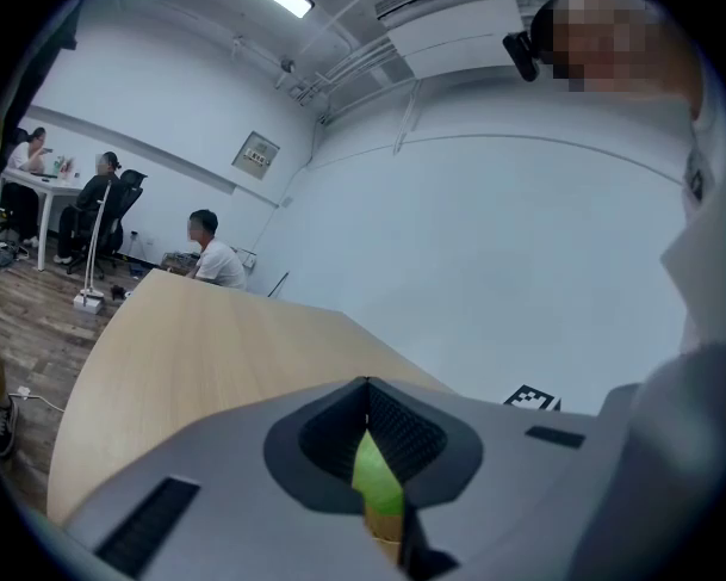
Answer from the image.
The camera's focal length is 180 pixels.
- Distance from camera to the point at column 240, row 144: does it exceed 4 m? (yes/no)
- No
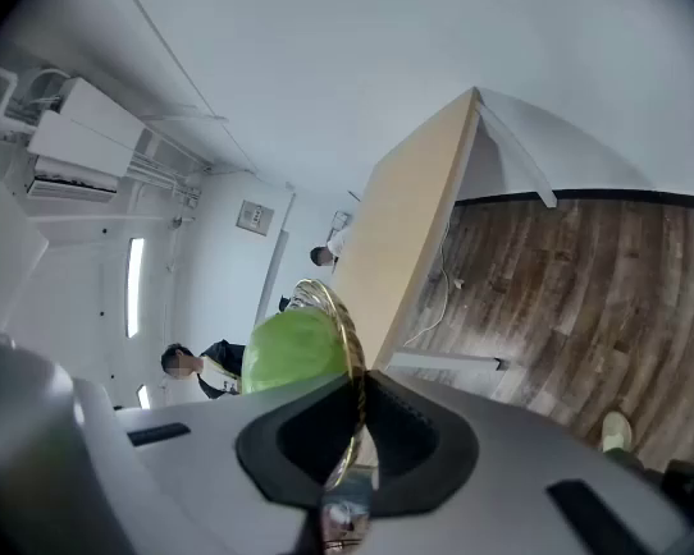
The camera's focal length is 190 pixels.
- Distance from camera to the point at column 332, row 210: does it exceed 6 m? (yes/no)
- No
